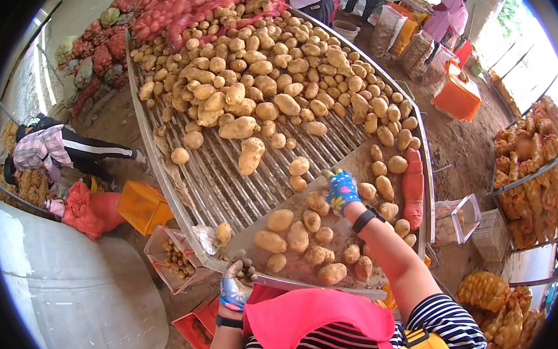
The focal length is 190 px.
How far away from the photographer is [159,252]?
0.80 m

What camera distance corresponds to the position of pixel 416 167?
55.8 centimetres

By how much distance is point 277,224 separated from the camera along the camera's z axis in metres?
0.52

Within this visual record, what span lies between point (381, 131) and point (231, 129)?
1.711 feet

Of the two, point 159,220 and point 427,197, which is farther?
point 159,220

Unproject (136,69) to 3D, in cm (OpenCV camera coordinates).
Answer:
(-85.8, -63.6, 80.1)

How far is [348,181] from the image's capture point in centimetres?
49.1

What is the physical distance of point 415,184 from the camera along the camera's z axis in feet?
1.82

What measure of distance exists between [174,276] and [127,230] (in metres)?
0.97

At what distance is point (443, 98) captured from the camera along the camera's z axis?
5.519 feet

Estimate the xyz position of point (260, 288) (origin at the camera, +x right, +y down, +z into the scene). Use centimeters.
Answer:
(-7.0, 42.0, 62.5)

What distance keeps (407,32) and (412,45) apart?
1.741 ft

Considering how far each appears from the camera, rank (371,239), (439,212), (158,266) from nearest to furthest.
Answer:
(371,239) → (158,266) → (439,212)

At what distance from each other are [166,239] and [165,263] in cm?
13.0

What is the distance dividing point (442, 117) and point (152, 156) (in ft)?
9.93

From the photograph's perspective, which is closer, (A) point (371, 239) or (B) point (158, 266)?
(A) point (371, 239)

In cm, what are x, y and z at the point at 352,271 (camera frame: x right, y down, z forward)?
(22.9, 30.5, 52.4)

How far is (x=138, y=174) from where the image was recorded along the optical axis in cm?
147.7

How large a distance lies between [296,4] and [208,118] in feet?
3.88

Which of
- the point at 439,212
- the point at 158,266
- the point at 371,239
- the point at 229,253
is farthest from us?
the point at 439,212

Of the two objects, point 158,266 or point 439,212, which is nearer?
point 158,266

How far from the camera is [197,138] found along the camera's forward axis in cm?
60.1

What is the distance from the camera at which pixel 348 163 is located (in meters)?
0.63
